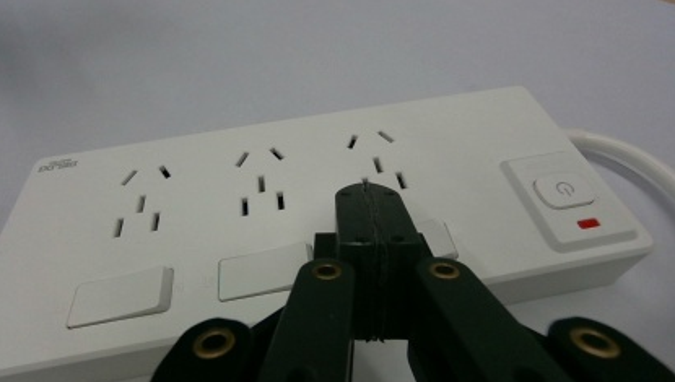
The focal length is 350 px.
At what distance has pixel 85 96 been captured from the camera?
0.209 metres

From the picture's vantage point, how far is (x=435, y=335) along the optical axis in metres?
0.062

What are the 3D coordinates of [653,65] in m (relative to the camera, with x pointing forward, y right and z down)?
(0.202, 0.180, -0.071)

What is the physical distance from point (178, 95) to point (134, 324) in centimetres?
14.6

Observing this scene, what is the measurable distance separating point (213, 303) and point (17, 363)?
53mm

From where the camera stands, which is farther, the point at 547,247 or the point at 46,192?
the point at 46,192

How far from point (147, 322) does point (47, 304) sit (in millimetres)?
33

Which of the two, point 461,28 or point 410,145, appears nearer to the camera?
point 410,145

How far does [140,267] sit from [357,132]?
3.58 inches

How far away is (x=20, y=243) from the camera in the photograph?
0.118 m

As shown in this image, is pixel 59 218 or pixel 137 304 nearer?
pixel 137 304

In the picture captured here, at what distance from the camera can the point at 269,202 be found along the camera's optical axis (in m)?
0.124

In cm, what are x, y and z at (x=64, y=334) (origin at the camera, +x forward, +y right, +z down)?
(9.8, -7.7, 4.0)

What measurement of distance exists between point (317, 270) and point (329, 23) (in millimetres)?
222

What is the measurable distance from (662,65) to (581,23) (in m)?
0.056

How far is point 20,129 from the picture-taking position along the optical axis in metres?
0.192

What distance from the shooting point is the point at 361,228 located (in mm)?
82

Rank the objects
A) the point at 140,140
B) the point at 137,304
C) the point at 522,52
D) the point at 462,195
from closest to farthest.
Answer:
the point at 137,304 → the point at 462,195 → the point at 140,140 → the point at 522,52

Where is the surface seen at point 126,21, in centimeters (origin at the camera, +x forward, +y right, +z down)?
(26.6, -16.1, -12.9)

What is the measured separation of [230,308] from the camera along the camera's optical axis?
0.101 m

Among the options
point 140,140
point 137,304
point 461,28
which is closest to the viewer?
point 137,304

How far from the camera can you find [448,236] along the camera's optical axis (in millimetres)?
111

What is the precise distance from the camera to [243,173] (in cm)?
13.3
